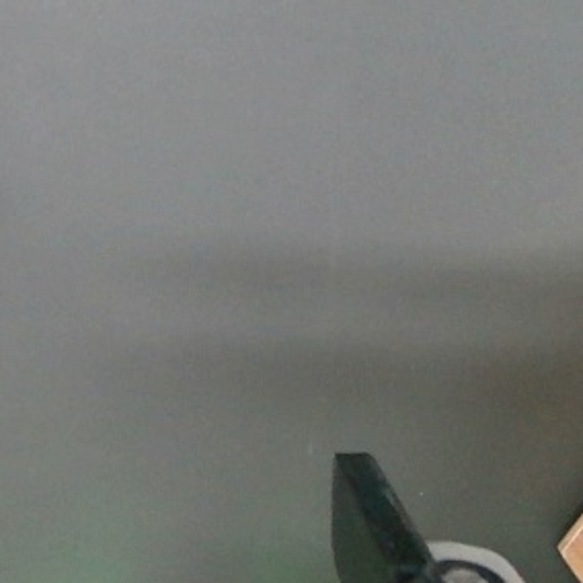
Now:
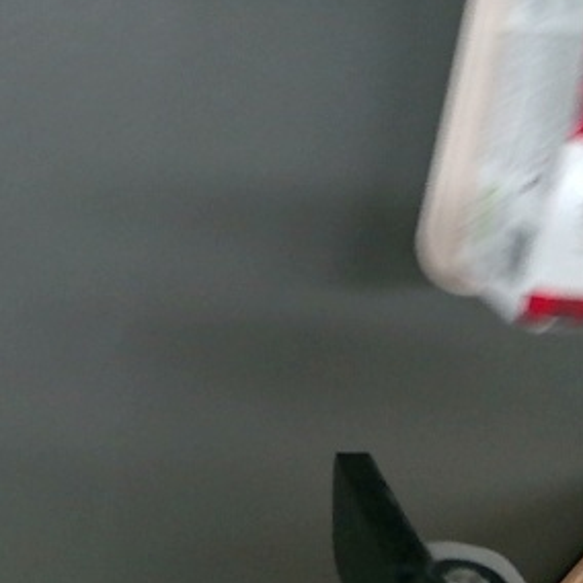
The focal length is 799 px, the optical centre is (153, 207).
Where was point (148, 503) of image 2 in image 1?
[360, 257]
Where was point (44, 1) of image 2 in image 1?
out of view
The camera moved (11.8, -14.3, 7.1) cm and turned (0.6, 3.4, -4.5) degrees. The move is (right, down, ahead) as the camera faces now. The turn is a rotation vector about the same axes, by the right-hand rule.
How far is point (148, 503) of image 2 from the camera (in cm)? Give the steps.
Same point in image 1: (360, 257)
Lens distortion: small
Without the rotation = (360, 257) rotated by (-0.6, -3.4, 4.5) degrees = (306, 279)
Shift in y = 279 − 503 = -224 px
Pixels from centre = 279 − 207 = 72 px
Depth = (focal length × move down − pixels from centre × move ahead) ÷ shift = (799 × (-14.3) − 72 × 7.1) ÷ (-224) = (-11425.7 − 511.2) ÷ (-224) = -11936.9 ÷ (-224) = 53.3 cm
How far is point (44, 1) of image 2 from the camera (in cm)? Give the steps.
Same point in image 1: out of view, so can't triangulate
Estimated depth ≈ 45.4 cm
